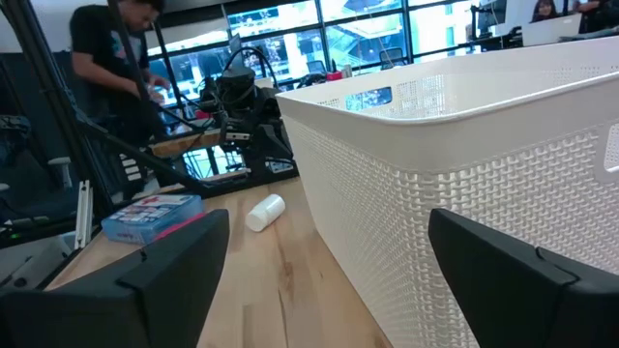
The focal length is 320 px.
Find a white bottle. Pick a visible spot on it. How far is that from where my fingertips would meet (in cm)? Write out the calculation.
Where the fingertips would meet: pixel (339, 228), depth ≈ 10.9 cm
White bottle: pixel (269, 208), depth ≈ 55.1 cm
Forward = object depth - fingertip depth = 55.1 - 10.9 = 44.2 cm
Right of the fingertips ≈ -8.0 cm
Down from the fingertips ≈ 4.0 cm
Total distance = √(forward² + right² + down²) = √(44.2² + (-8.0)² + 4.0²) = 45.1 cm
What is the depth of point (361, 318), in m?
0.32
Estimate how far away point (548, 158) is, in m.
0.15
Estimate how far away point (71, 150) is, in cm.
67.5
